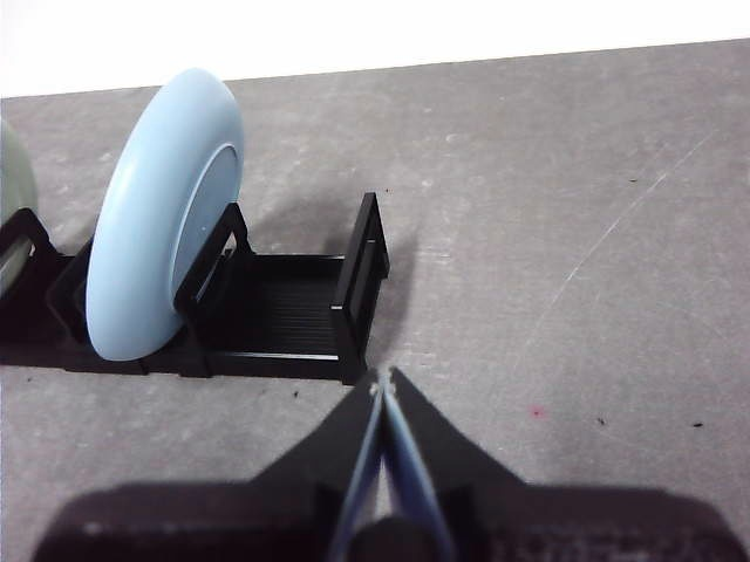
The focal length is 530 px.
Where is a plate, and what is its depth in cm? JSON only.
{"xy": [178, 172], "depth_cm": 28.5}
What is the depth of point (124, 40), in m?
0.77
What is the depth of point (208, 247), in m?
0.37
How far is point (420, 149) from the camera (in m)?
0.57
